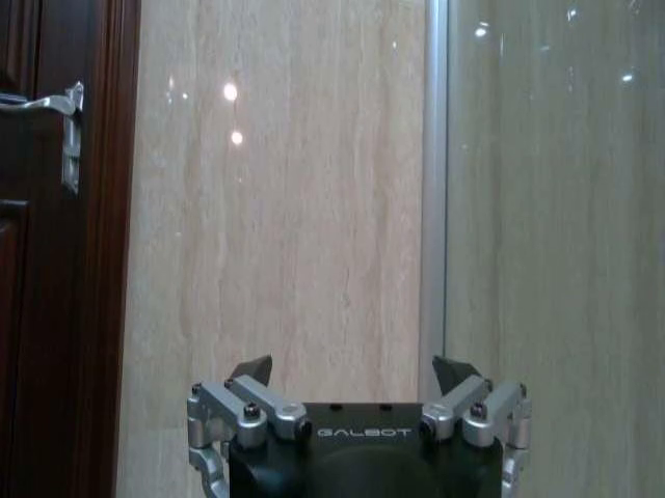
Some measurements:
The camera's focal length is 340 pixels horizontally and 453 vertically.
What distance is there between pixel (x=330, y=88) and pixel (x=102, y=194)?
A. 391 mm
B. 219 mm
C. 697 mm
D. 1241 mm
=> A. 391 mm
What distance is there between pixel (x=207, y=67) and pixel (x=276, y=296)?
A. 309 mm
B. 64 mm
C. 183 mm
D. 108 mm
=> A. 309 mm
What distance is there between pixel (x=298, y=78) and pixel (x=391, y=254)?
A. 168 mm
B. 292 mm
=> B. 292 mm
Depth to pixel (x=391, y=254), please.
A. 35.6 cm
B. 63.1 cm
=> B. 63.1 cm
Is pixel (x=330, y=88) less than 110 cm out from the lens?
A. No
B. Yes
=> B. Yes
